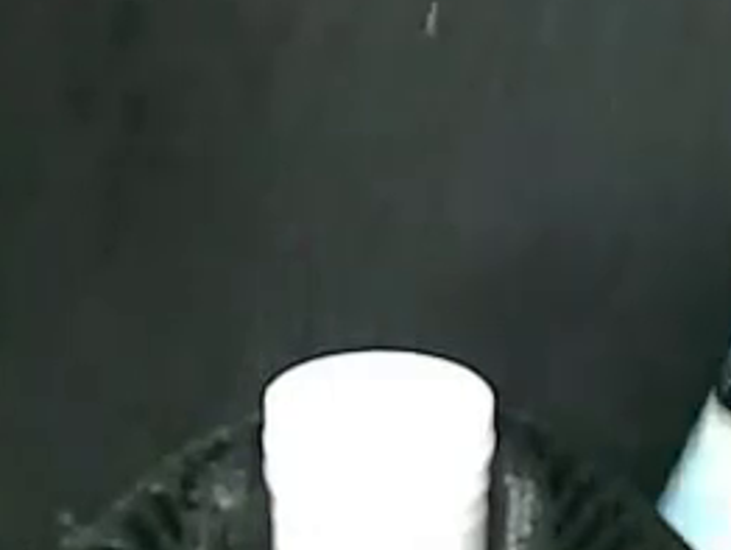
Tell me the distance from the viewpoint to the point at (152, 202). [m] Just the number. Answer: 0.136
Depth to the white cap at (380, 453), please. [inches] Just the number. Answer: 4.8
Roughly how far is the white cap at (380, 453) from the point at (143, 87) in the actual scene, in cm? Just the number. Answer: 4.5
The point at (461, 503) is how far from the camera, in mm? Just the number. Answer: 123
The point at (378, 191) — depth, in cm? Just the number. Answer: 13.4
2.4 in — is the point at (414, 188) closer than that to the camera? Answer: No
